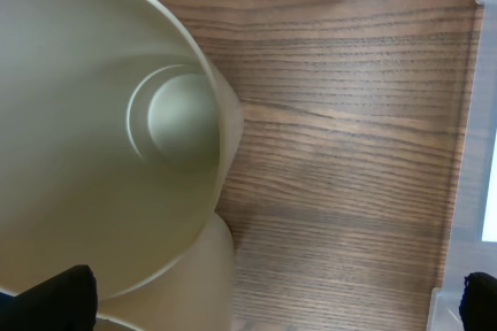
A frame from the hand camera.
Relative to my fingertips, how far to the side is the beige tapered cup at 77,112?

99mm left

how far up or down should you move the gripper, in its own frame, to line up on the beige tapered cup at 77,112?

10mm up

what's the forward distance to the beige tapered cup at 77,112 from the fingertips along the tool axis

approximately 101mm

